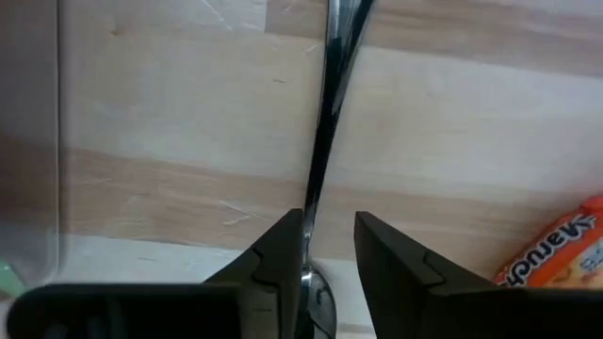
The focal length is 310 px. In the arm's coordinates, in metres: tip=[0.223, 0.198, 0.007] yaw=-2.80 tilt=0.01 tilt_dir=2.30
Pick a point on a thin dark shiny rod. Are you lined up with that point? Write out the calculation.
Thin dark shiny rod: pixel (324, 132)
Going straight down, the gripper lands at: (326, 197)
Error right in the image ~ -0.002 m
Error up in the image ~ 0.028 m
Image right, in the arm's axes = (cos(yaw), sin(yaw)) = (cos(-2.80), sin(-2.80)) = (-0.942, -0.335)
Image up, in the arm's axes = (-sin(yaw), cos(yaw)) = (0.335, -0.942)
Move = error right * image right + error up * image up = -0.002 * (-0.942, -0.335) + 0.028 * (0.335, -0.942) = (0.011, -0.026) m
Goal = tip + move = (0.223, 0.198) + (0.011, -0.026) = (0.234, 0.172) m
Distance to move = sqrt(0.011**2 + (-0.026)**2) = 0.028 m
Lined up (within 0.02 m)? 0.028 >= 0.02, so no
